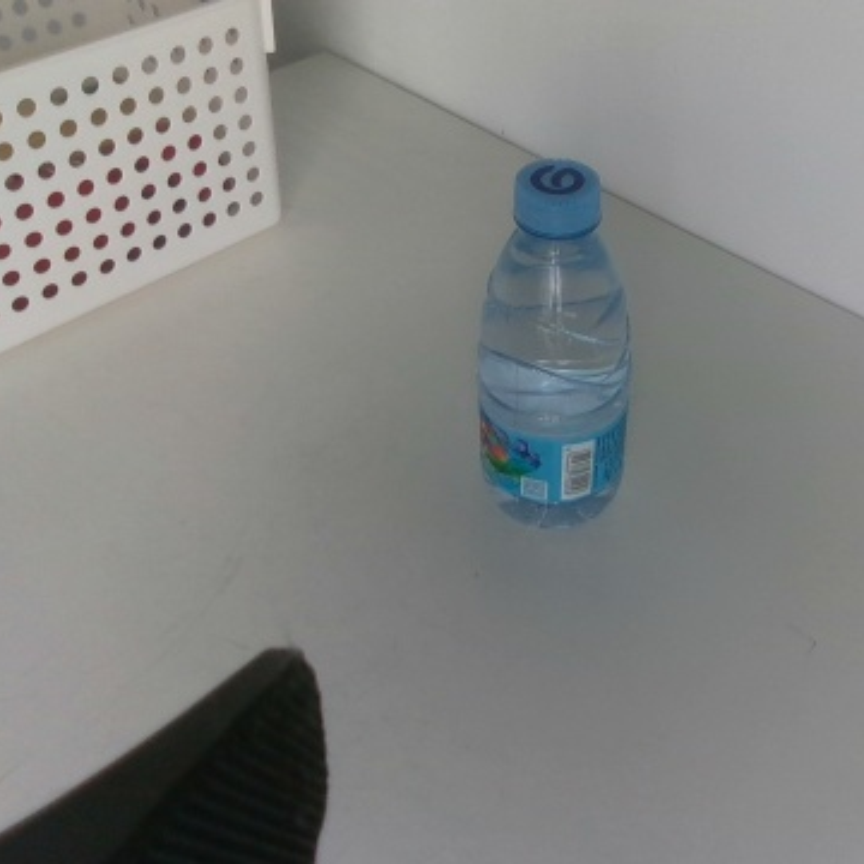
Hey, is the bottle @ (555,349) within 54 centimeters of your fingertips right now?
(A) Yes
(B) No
(A)
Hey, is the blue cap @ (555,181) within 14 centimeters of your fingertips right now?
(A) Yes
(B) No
(B)
